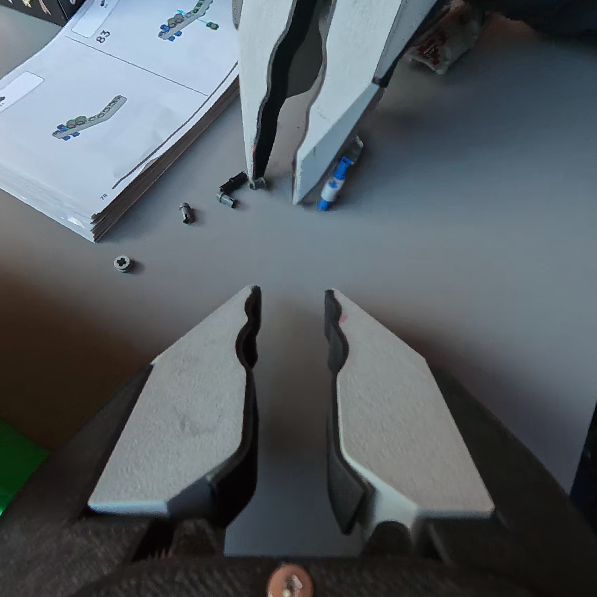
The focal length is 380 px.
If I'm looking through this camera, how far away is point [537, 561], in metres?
0.054 m.
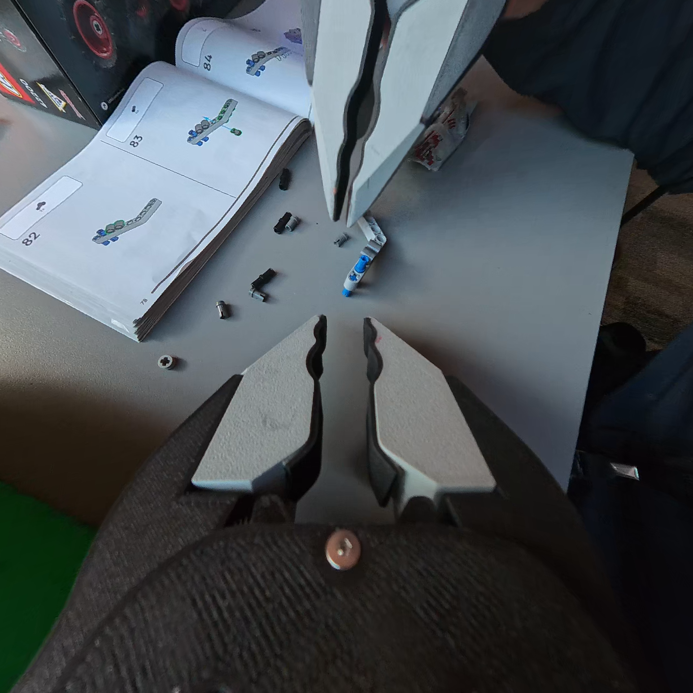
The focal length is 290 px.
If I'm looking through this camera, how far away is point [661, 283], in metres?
1.115 m.
